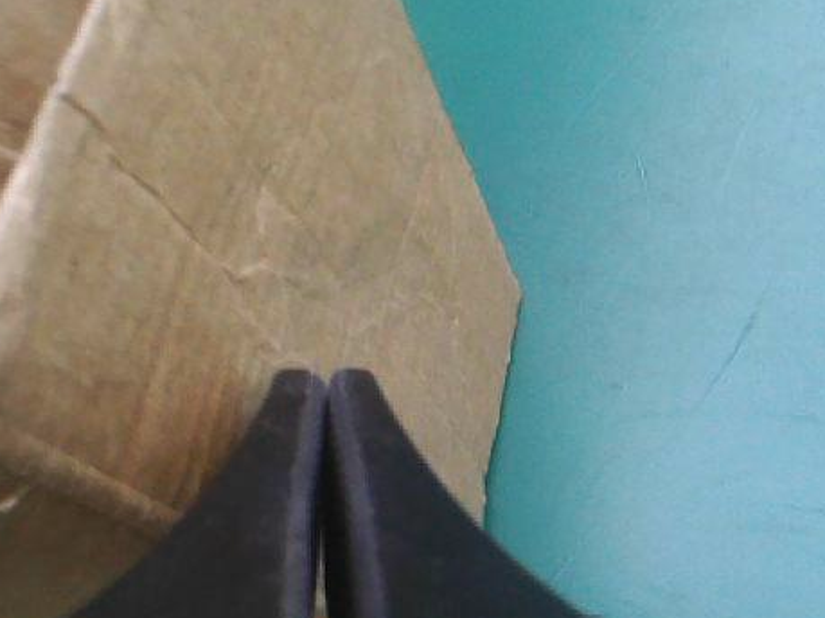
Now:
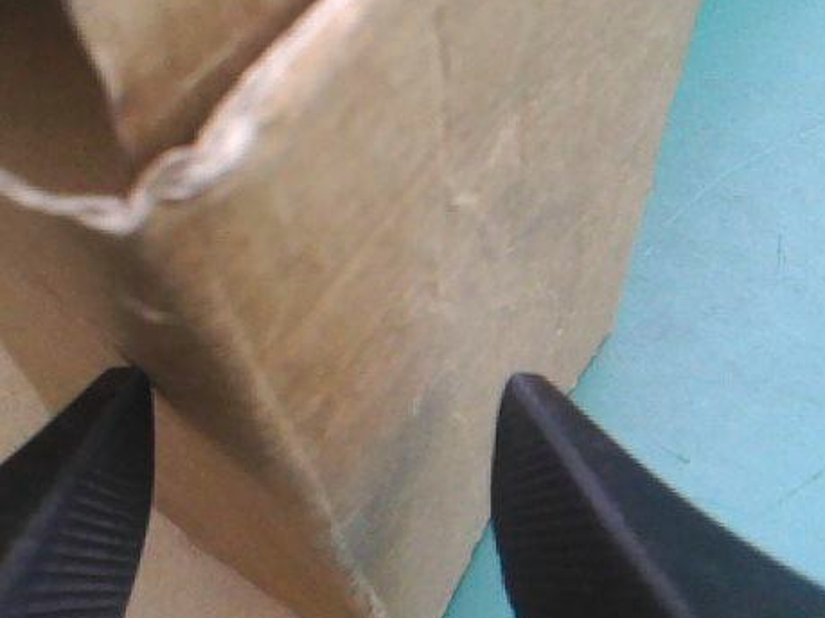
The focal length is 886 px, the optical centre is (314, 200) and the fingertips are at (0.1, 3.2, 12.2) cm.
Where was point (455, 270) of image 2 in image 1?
[281, 324]
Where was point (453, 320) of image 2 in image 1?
[310, 361]
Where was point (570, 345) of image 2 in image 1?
[476, 328]
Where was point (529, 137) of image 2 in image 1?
[290, 194]
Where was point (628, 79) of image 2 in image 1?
[369, 107]
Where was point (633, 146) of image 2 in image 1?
[422, 149]
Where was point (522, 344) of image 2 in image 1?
[414, 349]
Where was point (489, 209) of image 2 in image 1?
[287, 264]
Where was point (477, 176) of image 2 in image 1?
[253, 247]
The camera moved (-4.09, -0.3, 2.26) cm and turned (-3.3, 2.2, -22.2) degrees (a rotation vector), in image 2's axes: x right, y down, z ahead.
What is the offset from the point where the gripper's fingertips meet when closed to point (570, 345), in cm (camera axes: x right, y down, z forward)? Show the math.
In image 1: (476, 328)
Lens distortion: small
Corrected for the turn = (476, 328) rotated by (3.3, -2.2, 22.2) degrees = (391, 321)
Parallax in x = 391 − 570 = -179 px
Pixels from centre = 391 − 314 = 77 px
Depth = (focal length × move right − pixels from centre × move ahead) / parallax = (886 × (-4.09) − 77 × 2.26) / (-179) = (-3623.74 − 174.02) / (-179) = -3797.76 / (-179) = 21.2 cm
Right of the camera = (x − centre x) × depth / focal length = (570 − 314) × 21.2 / 886 = 6.1 cm
Down from the camera = (y − centre y) × depth / focal length = (345 − 200) × 21.2 / 886 = 3.5 cm
From the fingertips = (right, down, depth) − fingertips = (6.1, 3.5, 21.2) − (0.1, 3.2, 12.2) = (6.0, 0.3, 9.0) cm
Would closing now pinch that exact spot? no
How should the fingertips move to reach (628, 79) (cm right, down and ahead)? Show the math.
In image 1: (369, 107)
Lens distortion: small
Corrected for the turn = (369, 107) rotated by (3.3, -2.2, 22.2) degrees = (377, 78)
Parallax in x = 377 − 628 = -251 px
Pixels from centre = 377 − 314 = 63 px
Depth = (focal length × move right − pixels from centre × move ahead) / parallax = (886 × (-4.09) − 63 × 2.26) / (-251) = (-3623.74 − 142.38) / (-251) = -3766.12 / (-251) = 15.0 cm
Right of the camera = (x − centre x) × depth / focal length = (628 − 314) × 15.0 / 886 = 5.3 cm
Down from the camera = (y − centre y) × depth / focal length = (79 − 200) × 15.0 / 886 = -2.0 cm
From the fingertips = (right, down, depth) − fingertips = (5.3, -2.0, 15.0) − (0.1, 3.2, 12.2) = (5.2, -5.2, 2.8) cm
Would closing now pinch that exact spot? no
